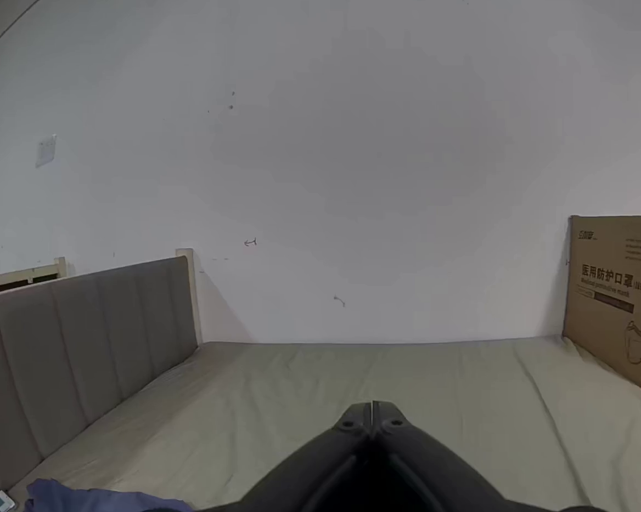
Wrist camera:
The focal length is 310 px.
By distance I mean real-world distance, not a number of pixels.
The spot at (296, 183) and the spot at (408, 192) are 41 cm apart.
From the lens, the spot at (309, 299) is about 115 cm away.
Judging by eye, the spot at (451, 71) is 99 cm from the camera.
